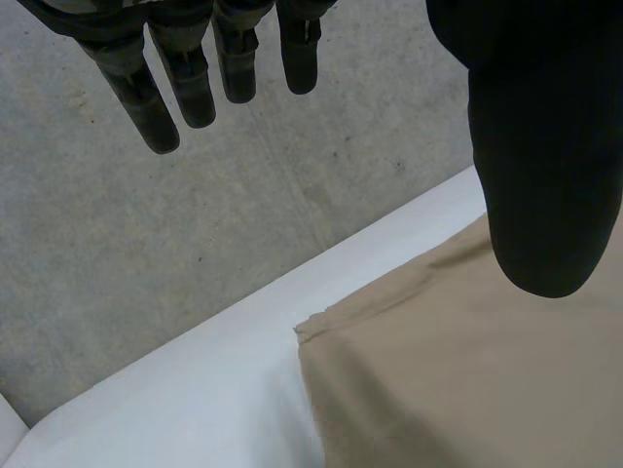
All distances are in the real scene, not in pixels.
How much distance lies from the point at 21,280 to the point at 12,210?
109 millimetres

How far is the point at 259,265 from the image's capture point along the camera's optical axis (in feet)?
2.294

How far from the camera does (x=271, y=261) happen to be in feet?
2.315

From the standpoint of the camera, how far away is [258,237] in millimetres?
695

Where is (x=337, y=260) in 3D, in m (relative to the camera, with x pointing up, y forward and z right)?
(-0.041, 0.668, 0.043)

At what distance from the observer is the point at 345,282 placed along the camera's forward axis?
0.596 meters

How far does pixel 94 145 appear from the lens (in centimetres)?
60.4

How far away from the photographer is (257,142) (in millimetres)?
679

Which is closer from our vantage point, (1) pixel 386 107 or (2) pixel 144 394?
(2) pixel 144 394

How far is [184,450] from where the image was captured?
0.418m

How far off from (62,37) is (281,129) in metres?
0.361

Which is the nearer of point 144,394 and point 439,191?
point 144,394

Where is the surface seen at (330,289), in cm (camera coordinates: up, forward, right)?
(-8.0, 59.3, 2.8)

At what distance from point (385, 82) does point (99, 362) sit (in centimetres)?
72.1

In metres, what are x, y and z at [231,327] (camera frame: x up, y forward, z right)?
(-0.145, 0.617, -0.131)

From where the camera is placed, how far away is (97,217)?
2.015 feet

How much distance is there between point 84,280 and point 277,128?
0.414 meters

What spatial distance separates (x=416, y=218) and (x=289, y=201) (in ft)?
0.762

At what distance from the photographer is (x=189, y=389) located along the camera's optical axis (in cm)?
51.1

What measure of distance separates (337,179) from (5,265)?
1.843ft
